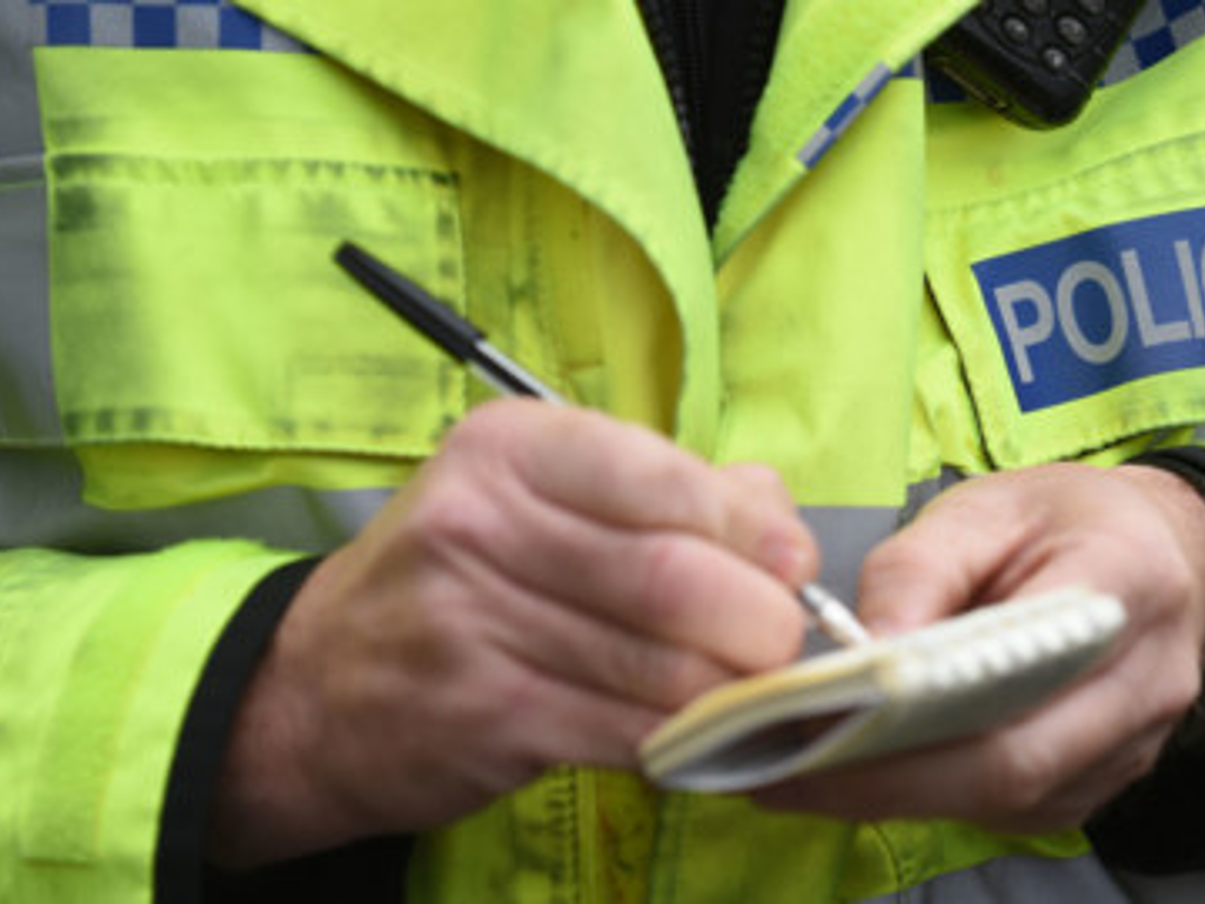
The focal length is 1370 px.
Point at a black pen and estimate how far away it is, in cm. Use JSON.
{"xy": [523, 383], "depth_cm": 29.2}
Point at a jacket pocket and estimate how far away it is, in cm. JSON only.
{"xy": [1112, 252], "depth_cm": 37.9}
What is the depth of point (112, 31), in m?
0.32
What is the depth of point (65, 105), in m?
0.31
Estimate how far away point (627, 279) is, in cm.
33.0
